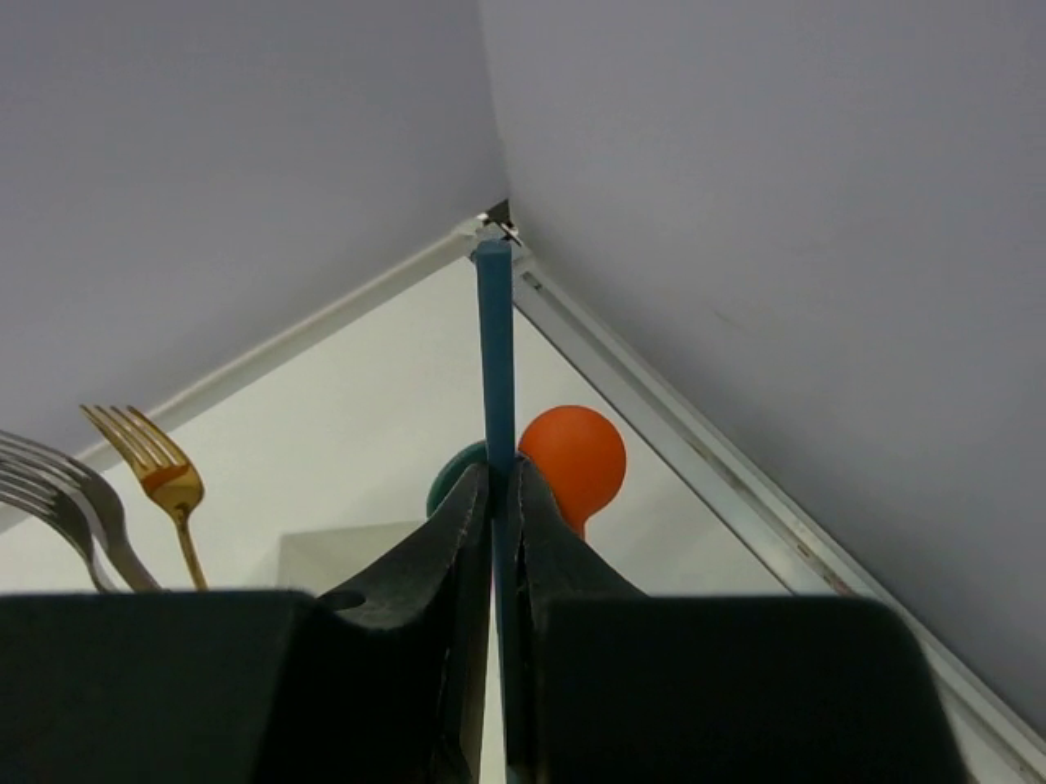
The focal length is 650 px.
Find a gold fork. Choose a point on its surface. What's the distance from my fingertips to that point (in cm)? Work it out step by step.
Where the fingertips would meet: pixel (503, 480), depth ≈ 14.9 cm
Gold fork: pixel (169, 477), depth ≈ 23.8 cm
Ahead = object depth - fingertip depth = 23.8 - 14.9 = 8.9 cm
Right of the fingertips ≈ -12.7 cm
Down from the fingertips ≈ 1.1 cm
Total distance = √(ahead² + right² + down²) = √(8.9² + (-12.7)² + 1.1²) = 15.5 cm
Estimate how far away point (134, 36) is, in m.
0.34
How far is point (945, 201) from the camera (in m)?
0.24
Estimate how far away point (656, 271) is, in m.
0.45
